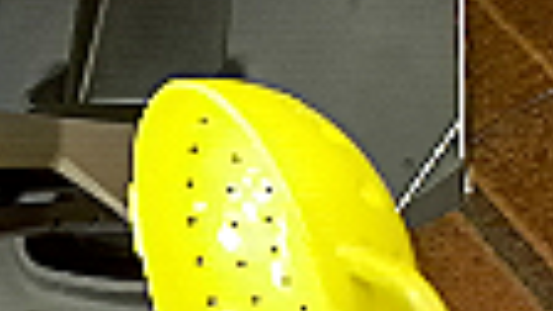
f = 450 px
[INFO] far object the surface at <515, 41> vs the surface at <446, 66>: surface at <515, 41>
[INFO] the surface at <120, 12> distance from lens (millimeters): 540
[INFO] camera depth of the yellow perforated bowl seen at <244, 249> (millimeters): 208
